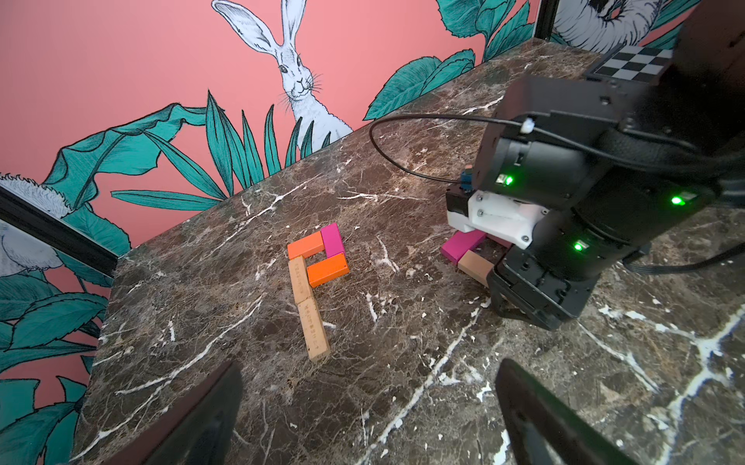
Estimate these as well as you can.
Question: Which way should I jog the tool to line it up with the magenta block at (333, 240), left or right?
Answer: Left

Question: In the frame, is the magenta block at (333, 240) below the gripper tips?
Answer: No

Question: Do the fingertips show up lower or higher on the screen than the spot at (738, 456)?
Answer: Higher

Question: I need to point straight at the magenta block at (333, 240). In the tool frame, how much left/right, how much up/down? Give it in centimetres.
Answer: Left by 5.3 centimetres, then down by 12.2 centimetres

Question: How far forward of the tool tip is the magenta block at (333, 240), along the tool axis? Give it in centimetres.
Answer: 30.2 centimetres

